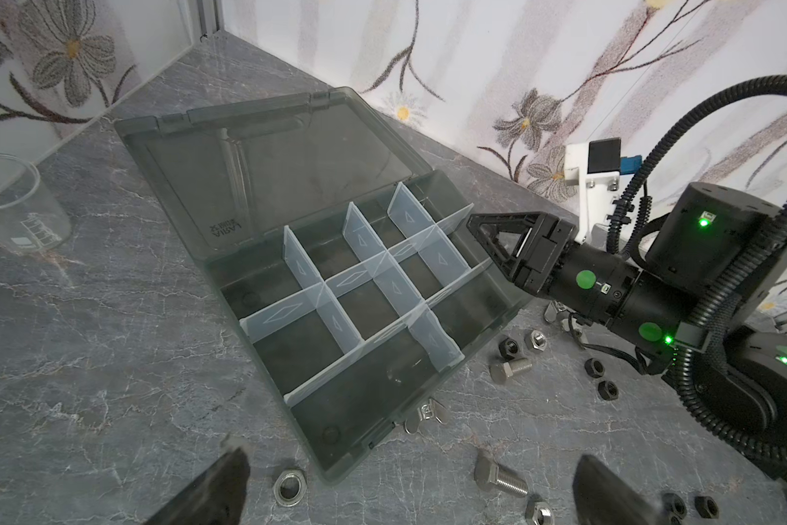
> After a vertical cut through the gripper's center, which piece, left or right, should I keep to hold on to the silver nut at (x=540, y=514)?
right
> Suppose someone pokes the silver nut at (x=540, y=514) so it slides right in the picture; does it go away from the centre or toward the centre of the frame?
away from the centre
